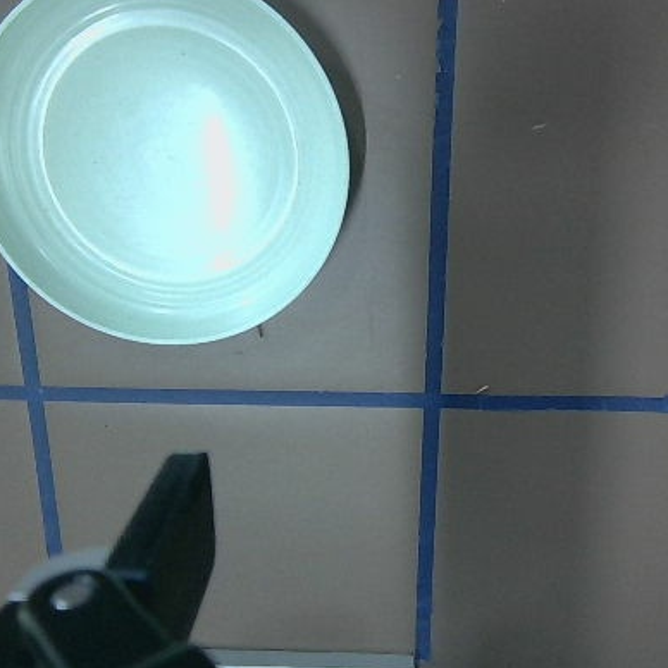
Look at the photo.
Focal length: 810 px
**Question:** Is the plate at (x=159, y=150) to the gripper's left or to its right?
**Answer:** Left

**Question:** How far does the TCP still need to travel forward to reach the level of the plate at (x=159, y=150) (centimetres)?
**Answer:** 27.9 cm

